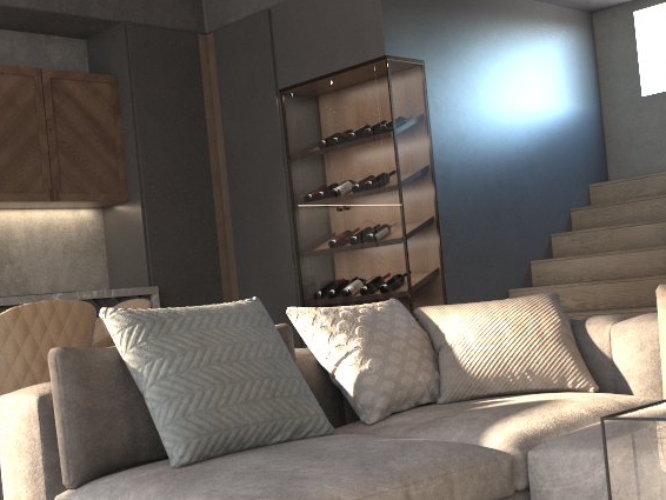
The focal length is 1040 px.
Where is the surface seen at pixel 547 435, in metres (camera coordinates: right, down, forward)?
(0.57, 0.49, 2.73)

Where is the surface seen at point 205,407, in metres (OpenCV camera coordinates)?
(-0.32, 0.39, 2.59)

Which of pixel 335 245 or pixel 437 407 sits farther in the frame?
pixel 335 245

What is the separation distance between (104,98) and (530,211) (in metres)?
3.02

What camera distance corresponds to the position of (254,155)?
7.24m

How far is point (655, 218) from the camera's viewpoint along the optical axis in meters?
7.07

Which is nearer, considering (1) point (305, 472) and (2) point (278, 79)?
(1) point (305, 472)

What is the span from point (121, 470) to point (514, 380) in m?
1.28

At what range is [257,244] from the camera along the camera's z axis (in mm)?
7254

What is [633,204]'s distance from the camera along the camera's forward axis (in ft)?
23.6

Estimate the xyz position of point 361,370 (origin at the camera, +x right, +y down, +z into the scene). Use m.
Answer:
(0.09, 0.37, 3.19)

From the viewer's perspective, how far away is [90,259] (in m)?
7.30

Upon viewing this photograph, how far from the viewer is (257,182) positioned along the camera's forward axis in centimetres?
723

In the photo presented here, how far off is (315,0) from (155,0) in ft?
4.13

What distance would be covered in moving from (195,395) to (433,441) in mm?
609

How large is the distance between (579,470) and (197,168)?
5.28m

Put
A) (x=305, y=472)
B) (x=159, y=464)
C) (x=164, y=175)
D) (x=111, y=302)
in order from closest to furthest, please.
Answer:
(x=305, y=472), (x=159, y=464), (x=111, y=302), (x=164, y=175)

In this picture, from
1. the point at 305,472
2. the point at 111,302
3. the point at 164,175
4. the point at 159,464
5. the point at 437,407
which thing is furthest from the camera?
the point at 164,175

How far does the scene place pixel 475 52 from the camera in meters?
6.96

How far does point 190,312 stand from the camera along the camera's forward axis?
2.82 m

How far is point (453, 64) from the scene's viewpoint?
267 inches

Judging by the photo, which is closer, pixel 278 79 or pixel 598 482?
pixel 598 482

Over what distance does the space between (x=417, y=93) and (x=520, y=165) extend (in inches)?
43.5
